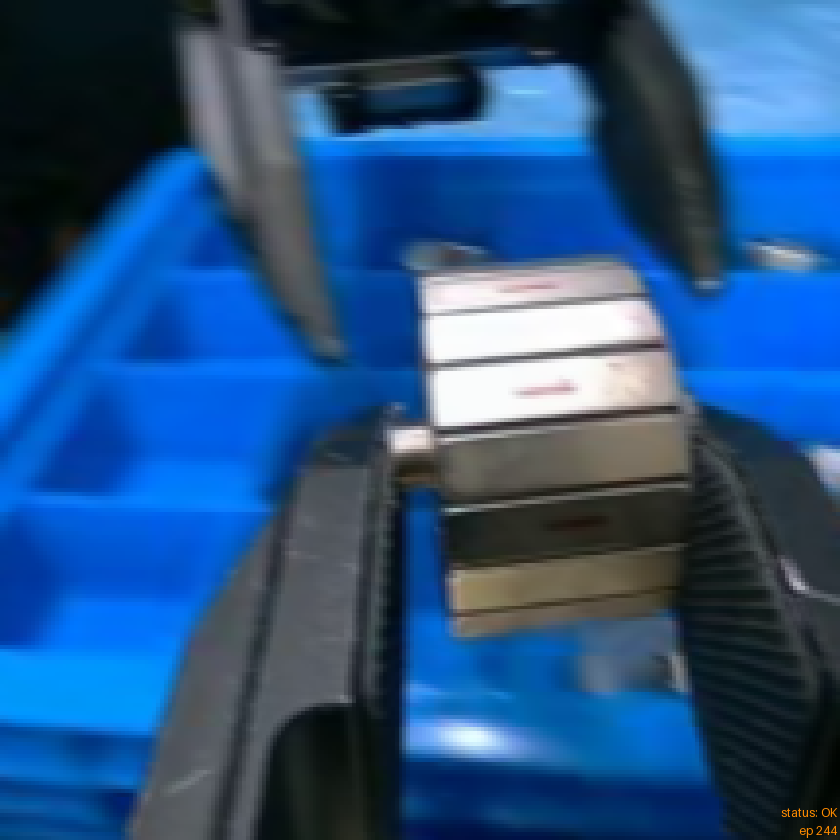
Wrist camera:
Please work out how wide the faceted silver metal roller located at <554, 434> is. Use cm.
roughly 3.0 centimeters
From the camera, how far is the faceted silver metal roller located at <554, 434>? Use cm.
8.3 centimeters or so.
